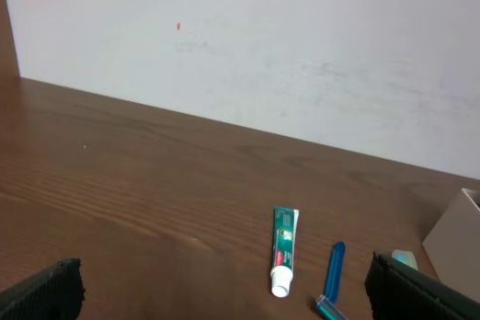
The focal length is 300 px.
In the left-right direction, the toothpaste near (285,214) is displaced from the claw by 8.2 centimeters right.
Ignoring sideways offset, the toothpaste is ahead of the fingertips along the gripper's axis by 23.7 centimeters.
